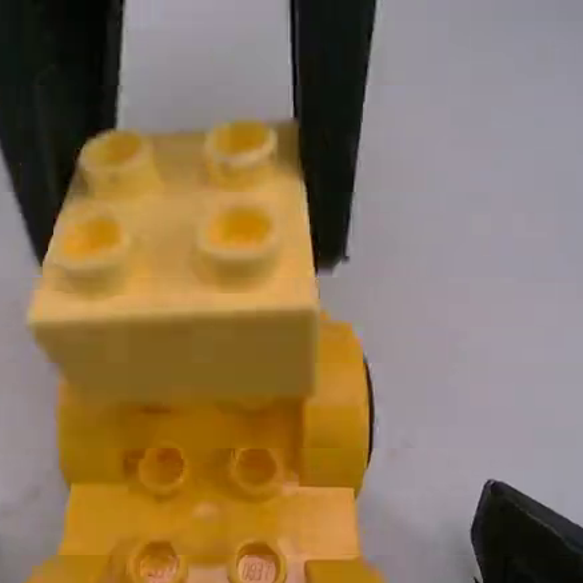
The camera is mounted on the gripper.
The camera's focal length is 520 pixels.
Input: What's the distance from my viewpoint to the yellow Lego block at (176, 294), in inches?
Output: Approximately 2 inches
Input: Check whether the yellow Lego block at (176, 294) measures more than 2 inches from side to side. Return a boolean.
Output: False
